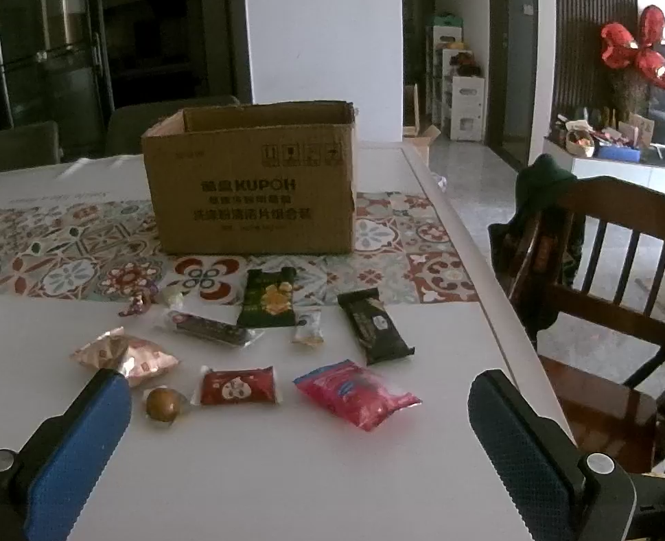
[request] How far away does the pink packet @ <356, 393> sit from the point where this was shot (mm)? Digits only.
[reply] 280
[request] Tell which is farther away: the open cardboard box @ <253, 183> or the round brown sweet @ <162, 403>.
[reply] open cardboard box
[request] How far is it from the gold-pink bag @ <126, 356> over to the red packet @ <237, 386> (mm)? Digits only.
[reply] 89
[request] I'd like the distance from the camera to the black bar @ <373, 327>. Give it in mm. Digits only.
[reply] 362
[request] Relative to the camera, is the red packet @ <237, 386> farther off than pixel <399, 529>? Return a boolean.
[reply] True
